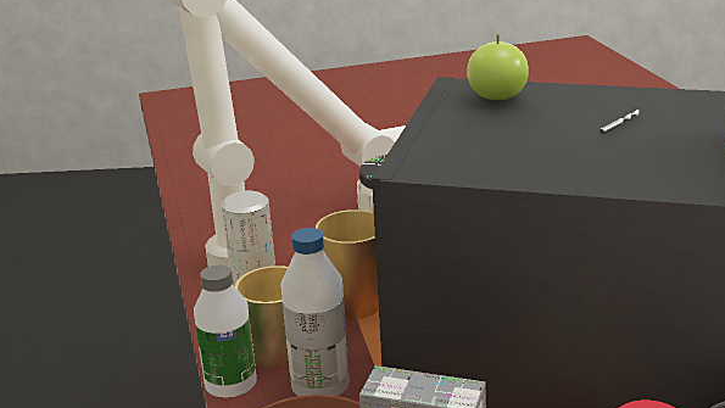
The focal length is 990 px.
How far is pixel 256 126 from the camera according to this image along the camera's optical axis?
1687 mm

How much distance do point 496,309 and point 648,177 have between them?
0.176 m

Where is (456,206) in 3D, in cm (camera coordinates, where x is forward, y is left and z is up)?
(83.8, -8.0, -0.2)

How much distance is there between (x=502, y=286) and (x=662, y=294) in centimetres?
13.5

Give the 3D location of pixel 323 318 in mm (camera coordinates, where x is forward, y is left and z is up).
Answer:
(955, 38, -111)

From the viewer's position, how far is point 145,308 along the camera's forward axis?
107.44 inches

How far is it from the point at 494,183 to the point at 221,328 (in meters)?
0.318

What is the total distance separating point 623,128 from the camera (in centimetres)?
92.6

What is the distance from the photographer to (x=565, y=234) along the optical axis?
2.693 ft

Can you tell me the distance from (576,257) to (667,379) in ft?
0.463

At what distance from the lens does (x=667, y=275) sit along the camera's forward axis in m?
0.812

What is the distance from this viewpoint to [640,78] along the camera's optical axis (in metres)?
1.807

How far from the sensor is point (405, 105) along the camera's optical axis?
174.1cm

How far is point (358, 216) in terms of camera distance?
114.1cm

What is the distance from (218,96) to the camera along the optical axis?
44.75 inches

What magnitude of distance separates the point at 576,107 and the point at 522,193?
8.03 inches

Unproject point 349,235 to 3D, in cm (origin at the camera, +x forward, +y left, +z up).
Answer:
(114.9, 1.5, -3.7)
